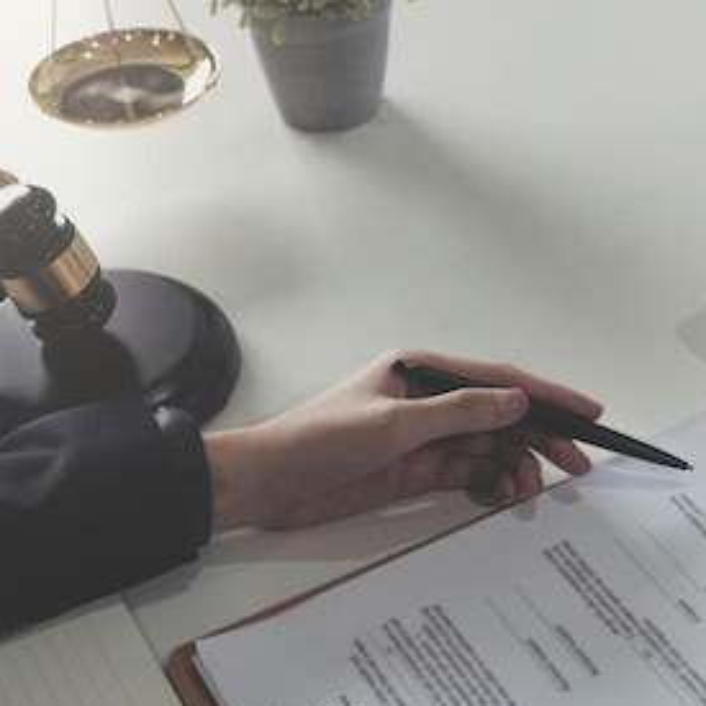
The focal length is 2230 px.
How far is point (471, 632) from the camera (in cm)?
86.1
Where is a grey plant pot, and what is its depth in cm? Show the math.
Pixel: (327, 68)
Opposite edges: (268, 86), (388, 47)
Apparent size = √((388 − 268)² + (86 − 47)²) = 126 px
Actual size ≈ 6.2 cm
Distance from the camera = focal length × actual size ÷ apparent size = 2230 × 6.2 ÷ 126 = 109.7 cm
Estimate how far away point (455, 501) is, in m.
0.924
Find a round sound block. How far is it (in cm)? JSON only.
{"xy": [101, 363], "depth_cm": 93.8}
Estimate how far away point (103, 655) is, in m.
0.858
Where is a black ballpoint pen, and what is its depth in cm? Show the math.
Pixel: (542, 417)
Opposite edges: (394, 365), (689, 465)
Apparent size = √((689 − 394)² + (465 − 365)²) = 311 px
Actual size ≈ 12.8 cm
Distance from the camera = focal length × actual size ÷ apparent size = 2230 × 12.8 ÷ 311 = 91.8 cm
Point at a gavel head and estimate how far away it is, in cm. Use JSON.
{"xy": [42, 263], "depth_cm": 90.0}
